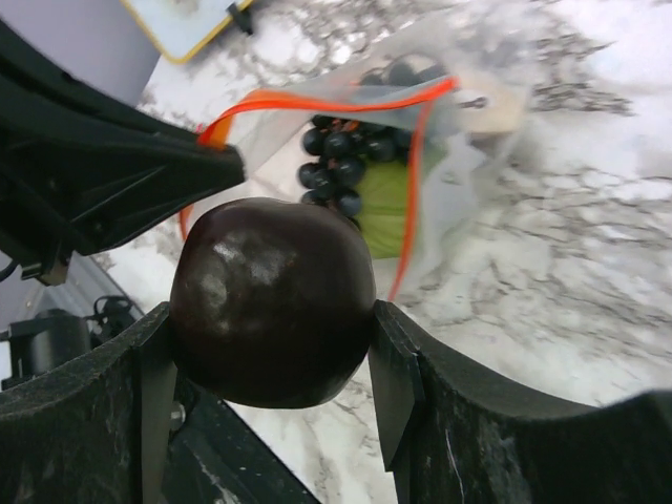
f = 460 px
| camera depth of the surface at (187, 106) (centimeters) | 55.8 |
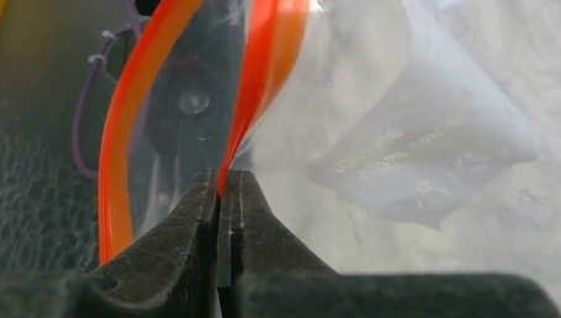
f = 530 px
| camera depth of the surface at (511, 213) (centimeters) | 39.8 |
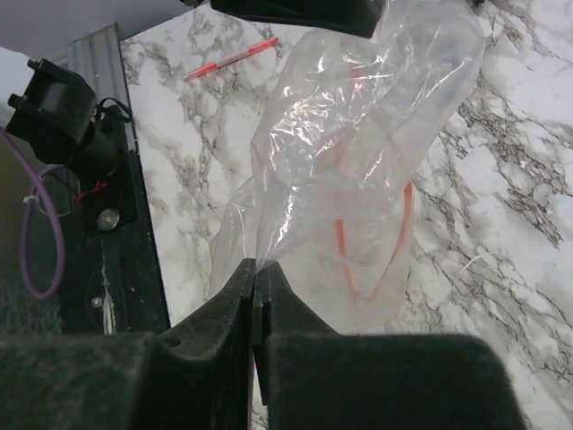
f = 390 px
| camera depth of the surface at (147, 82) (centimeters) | 56.9 |
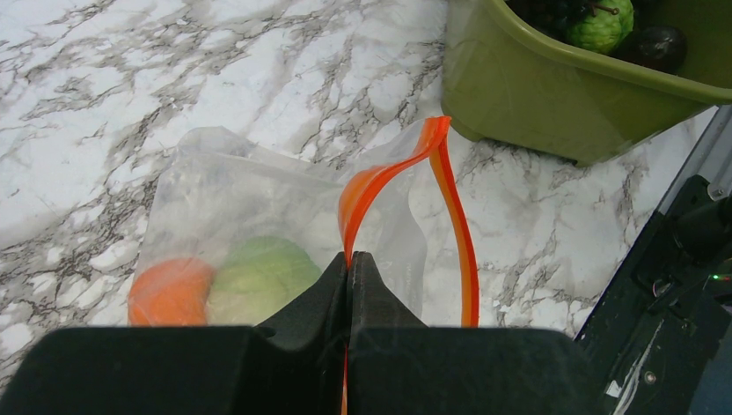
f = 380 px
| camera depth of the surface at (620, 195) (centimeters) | 46.5 |
